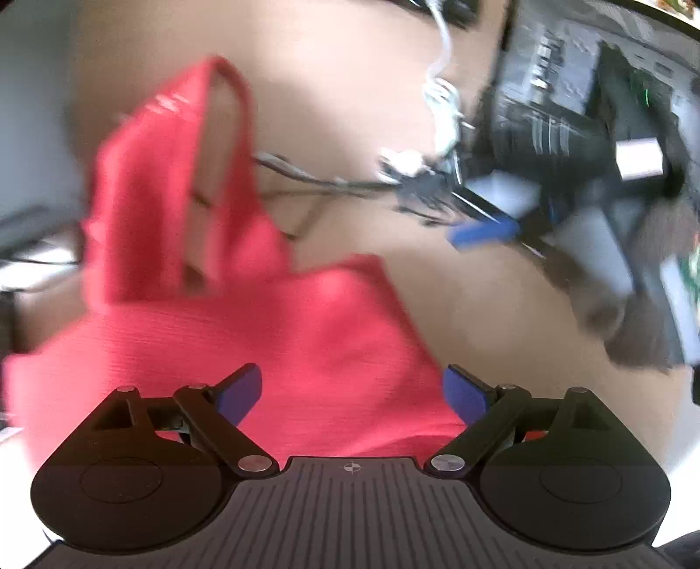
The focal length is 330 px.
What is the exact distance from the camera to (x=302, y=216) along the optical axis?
0.39 metres

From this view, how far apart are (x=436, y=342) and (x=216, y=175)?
22.6 cm

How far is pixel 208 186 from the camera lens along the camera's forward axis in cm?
22.6

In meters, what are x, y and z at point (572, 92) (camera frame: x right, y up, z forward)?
(0.276, 0.255, 0.288)

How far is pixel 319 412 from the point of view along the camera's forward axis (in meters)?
0.19

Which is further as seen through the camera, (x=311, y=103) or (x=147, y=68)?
(x=311, y=103)

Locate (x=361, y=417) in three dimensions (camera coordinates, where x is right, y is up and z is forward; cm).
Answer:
(0.6, -7.4, 19.3)

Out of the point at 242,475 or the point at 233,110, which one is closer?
the point at 242,475

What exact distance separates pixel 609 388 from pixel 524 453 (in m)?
0.31

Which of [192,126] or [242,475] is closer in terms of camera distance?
[242,475]

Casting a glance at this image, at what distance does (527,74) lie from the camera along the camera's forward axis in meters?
0.32

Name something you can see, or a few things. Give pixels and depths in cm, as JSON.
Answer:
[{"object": "wooden desk", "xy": [350, 88], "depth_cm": 35.5}]

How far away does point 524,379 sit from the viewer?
0.26 m

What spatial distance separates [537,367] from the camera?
0.881 ft

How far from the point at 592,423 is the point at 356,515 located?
7.2 centimetres

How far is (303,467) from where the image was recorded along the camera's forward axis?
0.06 meters

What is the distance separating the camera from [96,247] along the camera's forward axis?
0.16 metres

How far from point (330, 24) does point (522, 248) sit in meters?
0.39
